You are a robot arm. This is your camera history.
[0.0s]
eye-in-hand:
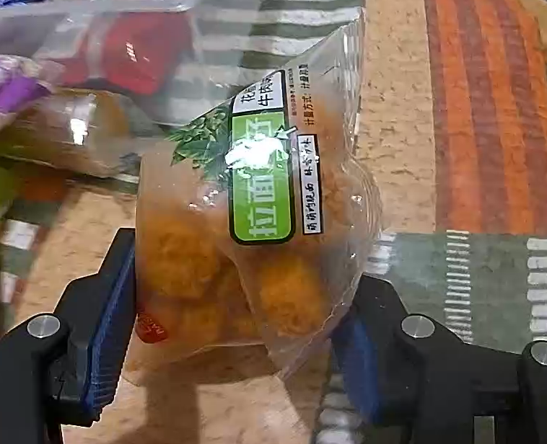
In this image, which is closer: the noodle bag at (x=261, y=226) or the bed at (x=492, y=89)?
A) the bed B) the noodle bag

B)

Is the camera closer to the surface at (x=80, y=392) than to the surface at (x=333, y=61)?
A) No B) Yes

B)

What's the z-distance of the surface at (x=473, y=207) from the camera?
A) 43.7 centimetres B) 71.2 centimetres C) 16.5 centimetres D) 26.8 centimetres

C)

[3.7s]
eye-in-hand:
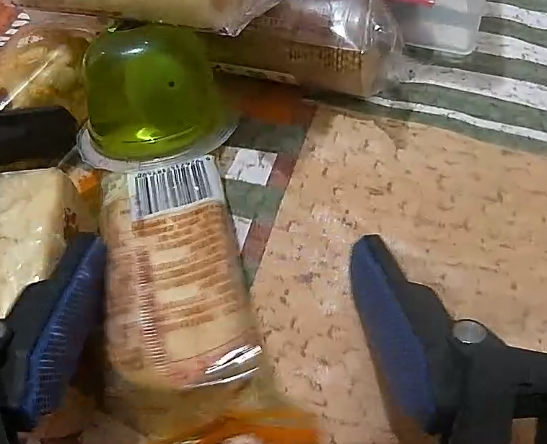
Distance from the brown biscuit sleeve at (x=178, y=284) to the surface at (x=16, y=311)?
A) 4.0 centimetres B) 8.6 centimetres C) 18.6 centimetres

A)

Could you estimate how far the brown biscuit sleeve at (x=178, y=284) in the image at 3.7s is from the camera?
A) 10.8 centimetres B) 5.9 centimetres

A)

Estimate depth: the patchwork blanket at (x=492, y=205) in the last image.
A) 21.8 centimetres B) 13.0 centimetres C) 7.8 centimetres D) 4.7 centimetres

B)

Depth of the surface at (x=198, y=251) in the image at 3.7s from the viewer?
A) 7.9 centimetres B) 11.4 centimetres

B)

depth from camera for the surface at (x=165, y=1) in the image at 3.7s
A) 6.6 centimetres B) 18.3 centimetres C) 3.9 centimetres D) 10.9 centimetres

D)

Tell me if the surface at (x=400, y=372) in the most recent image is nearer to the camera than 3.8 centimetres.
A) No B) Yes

A)

